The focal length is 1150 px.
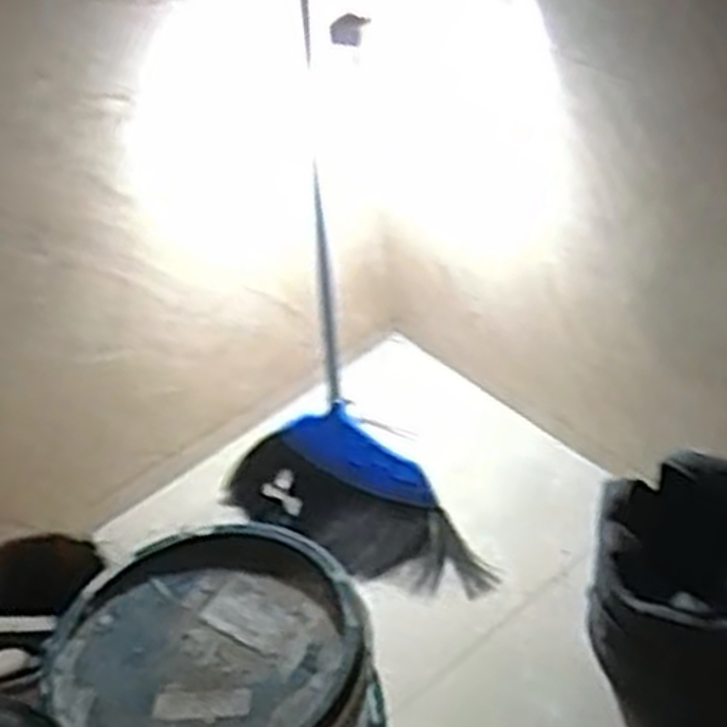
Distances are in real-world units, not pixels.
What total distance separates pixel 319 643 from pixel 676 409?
0.658 metres

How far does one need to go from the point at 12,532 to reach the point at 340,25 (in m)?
0.761

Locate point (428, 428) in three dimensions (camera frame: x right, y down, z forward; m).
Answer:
(0.103, 0.102, 1.796)

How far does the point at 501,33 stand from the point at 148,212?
0.511 meters

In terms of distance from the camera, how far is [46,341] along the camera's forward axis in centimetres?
156.9

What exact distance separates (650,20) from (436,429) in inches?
31.74

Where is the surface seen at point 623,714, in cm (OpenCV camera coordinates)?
(31.4, 42.5, 134.4)

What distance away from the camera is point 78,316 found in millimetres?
1568

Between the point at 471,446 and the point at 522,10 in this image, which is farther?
the point at 471,446

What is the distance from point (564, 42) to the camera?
1283 mm

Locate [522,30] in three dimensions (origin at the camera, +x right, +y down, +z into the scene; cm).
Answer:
(18.7, -38.6, 134.4)

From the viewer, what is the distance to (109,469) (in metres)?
1.681

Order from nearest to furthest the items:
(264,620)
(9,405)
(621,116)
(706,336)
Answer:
(264,620) < (621,116) < (706,336) < (9,405)

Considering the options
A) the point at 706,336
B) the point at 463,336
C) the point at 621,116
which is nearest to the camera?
the point at 621,116

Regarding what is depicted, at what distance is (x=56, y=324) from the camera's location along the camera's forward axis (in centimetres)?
156.1

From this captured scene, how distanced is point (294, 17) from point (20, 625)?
81.2 cm

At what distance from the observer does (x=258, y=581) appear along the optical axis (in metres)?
1.131

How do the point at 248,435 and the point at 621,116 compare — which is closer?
the point at 621,116

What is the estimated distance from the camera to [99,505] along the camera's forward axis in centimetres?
168.1

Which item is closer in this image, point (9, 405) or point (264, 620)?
point (264, 620)

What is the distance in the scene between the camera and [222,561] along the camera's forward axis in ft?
3.812

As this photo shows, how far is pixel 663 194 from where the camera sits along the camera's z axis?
131.2 centimetres

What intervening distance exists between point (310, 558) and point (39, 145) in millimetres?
628
